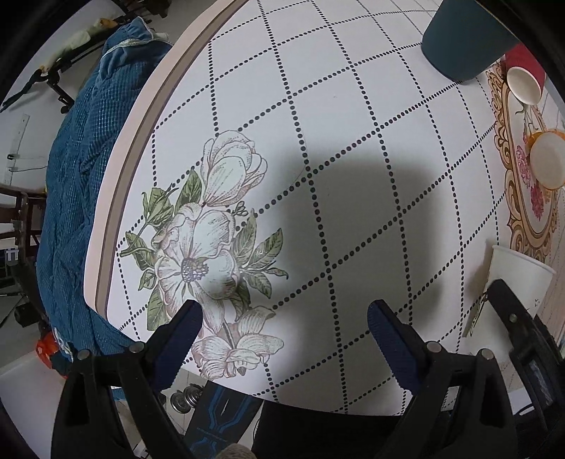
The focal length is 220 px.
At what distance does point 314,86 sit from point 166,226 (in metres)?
0.155

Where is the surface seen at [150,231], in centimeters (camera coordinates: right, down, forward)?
(-10.5, -0.7, 14.7)

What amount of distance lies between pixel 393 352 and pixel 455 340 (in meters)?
0.132

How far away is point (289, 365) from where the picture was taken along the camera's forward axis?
0.145 metres

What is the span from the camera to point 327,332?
0.142 meters

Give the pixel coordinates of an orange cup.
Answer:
(547, 159)

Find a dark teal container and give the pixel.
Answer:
(466,39)

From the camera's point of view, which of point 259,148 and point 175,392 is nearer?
point 259,148

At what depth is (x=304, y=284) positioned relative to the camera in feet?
0.465

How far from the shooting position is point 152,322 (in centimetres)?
15.1

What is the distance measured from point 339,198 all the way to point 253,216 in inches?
2.29

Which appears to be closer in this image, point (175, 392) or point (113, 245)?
point (113, 245)

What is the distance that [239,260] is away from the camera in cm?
14.3

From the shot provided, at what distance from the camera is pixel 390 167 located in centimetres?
13.3

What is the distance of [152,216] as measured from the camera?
0.146m

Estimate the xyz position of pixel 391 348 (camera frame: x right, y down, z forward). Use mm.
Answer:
(48, 49, 80)

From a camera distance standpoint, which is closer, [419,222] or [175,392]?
[419,222]

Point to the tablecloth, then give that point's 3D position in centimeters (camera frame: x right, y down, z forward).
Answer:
(353, 141), at (4.8, -6.8, 13.4)

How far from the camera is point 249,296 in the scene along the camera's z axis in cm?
14.5

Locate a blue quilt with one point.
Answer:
[88, 177]

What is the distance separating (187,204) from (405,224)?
0.512 feet

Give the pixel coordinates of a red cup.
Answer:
(526,78)
